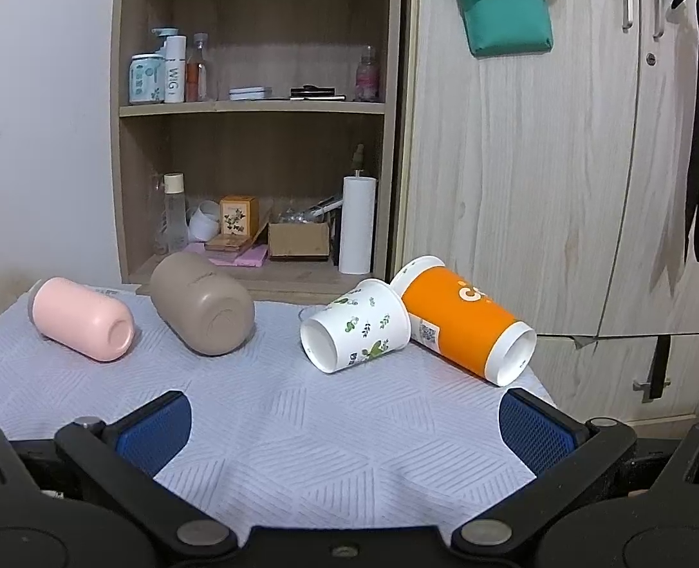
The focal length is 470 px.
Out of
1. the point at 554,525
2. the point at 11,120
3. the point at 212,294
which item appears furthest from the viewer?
the point at 11,120

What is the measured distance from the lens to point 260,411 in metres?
0.362

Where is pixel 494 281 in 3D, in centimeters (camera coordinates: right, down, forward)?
(24.2, -0.4, 77.5)

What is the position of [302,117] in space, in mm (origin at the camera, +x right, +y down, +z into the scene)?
(-103, -365, 1006)

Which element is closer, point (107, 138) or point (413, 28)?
point (413, 28)

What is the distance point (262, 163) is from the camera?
1043 millimetres

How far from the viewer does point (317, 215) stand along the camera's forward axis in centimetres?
100.5

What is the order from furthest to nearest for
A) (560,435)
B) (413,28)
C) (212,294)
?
(413,28), (212,294), (560,435)

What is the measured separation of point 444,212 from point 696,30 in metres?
0.608

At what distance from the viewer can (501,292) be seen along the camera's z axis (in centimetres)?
78.1

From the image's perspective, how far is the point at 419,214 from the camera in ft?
2.421

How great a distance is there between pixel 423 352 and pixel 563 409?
0.563 metres

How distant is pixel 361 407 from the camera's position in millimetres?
378

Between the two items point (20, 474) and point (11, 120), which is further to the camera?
point (11, 120)

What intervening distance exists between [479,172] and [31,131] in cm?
117.0

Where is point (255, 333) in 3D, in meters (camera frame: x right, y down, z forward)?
(-0.095, 0.050, 0.481)

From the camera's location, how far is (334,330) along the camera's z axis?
402 millimetres

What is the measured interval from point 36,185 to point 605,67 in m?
1.390

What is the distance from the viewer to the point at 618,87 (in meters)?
0.653

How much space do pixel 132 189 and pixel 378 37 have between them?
601 mm

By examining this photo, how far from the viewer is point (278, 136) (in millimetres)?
1022

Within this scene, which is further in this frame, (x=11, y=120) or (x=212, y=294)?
(x=11, y=120)

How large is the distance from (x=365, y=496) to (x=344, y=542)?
0.250 metres
